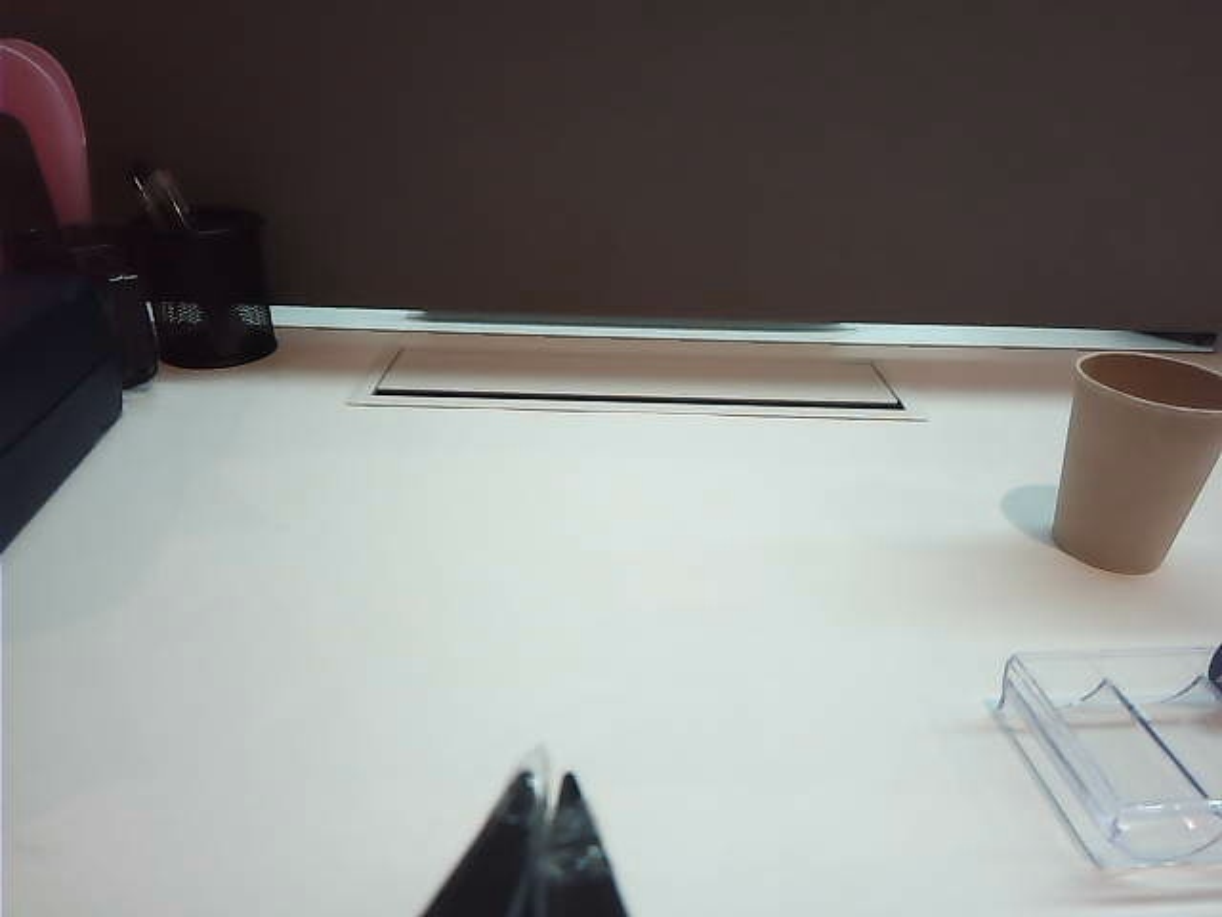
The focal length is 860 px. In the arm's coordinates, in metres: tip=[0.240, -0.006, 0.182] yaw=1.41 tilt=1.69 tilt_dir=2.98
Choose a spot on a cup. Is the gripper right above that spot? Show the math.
Cup: at (1135, 465)
Going straight down, the gripper lands: below the image
Offset right in the image ≈ 0.236 m
Offset up in the image ≈ 0.293 m
Image right, in the arm's axes = (cos(yaw), sin(yaw)) = (cos(1.41), sin(1.41)) = (0.160, 0.987)
Image up, in the arm's axes = (-sin(yaw), cos(yaw)) = (-0.987, 0.160)
Move = offset right × image right + offset up × image up = 0.236 × (0.160, 0.987) + 0.293 × (-0.987, 0.160) = (-0.251, 0.280) m
New position = tip + move = (0.240, -0.006) + (-0.251, 0.280) = (-0.011, 0.274) m
Length of the move = √((-0.251)² + 0.280²) = 0.376 m
Lined up (within 0.02 m)? 0.376 ≥ 0.02, so no
